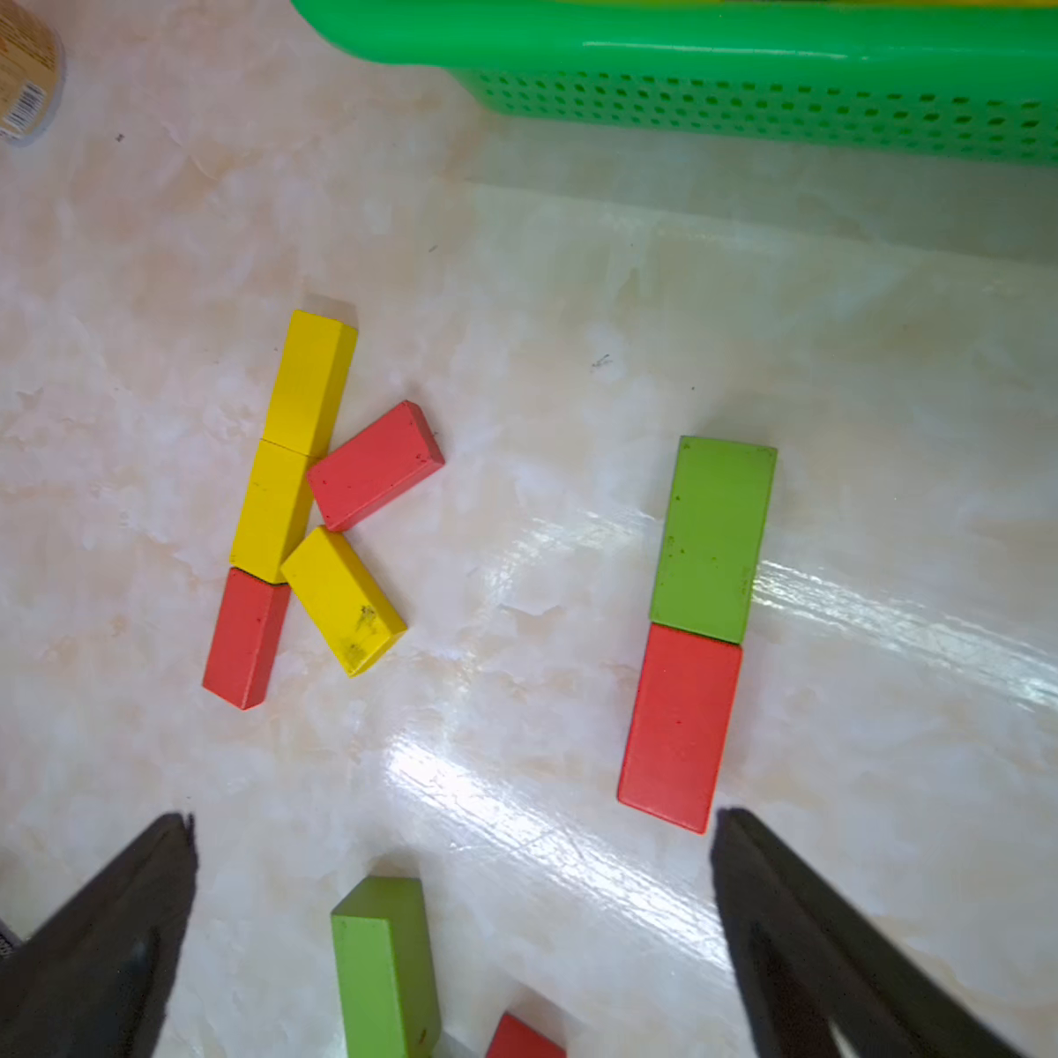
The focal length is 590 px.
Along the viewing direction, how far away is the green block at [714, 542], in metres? Somewhere near 0.196 metres.
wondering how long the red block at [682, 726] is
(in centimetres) 6.0 centimetres or so.
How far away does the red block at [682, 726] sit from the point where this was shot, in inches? Roughly 7.8 inches from the viewpoint.
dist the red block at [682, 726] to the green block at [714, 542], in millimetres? Somewhere around 58 millimetres.
